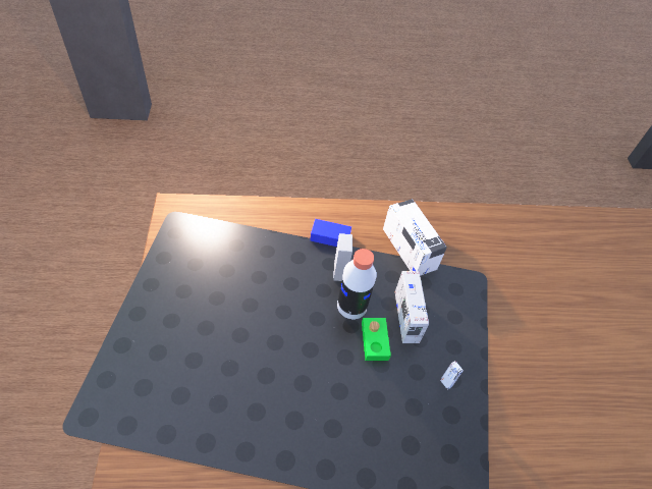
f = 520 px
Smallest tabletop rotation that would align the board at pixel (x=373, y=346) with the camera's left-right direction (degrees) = 87 deg
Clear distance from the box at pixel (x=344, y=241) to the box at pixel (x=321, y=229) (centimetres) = 4 cm
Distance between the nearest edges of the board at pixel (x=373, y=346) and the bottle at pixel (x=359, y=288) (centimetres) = 1 cm
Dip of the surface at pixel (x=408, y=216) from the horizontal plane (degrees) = 0 deg
